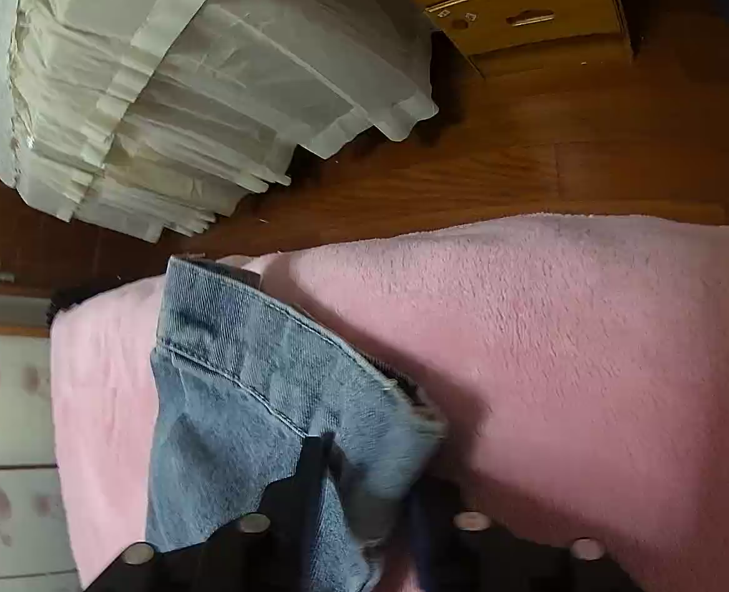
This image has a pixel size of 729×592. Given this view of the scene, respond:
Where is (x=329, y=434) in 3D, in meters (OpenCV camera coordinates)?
(-0.010, 0.040, 0.107)

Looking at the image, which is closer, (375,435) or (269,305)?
(375,435)

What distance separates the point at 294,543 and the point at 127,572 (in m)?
0.04

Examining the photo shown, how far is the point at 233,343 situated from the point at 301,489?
0.07 meters

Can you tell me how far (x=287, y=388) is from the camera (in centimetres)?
12.2

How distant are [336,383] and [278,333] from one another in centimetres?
3.1

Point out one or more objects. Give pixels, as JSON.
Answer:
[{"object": "blanket", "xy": [621, 365]}, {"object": "wooden floor", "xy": [559, 166]}]

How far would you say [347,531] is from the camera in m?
0.09

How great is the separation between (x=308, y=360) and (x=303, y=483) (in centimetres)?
4.2

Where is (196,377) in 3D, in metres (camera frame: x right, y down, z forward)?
(-0.071, 0.033, 0.148)

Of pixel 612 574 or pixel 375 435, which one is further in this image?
pixel 375 435

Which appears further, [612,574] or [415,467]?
[415,467]

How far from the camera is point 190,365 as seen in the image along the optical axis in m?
0.15

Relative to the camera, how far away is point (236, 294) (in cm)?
13.8

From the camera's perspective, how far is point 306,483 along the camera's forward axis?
85 mm

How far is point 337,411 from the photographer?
10.6 cm

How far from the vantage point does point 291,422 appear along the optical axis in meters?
0.12

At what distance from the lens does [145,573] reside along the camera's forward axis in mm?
49
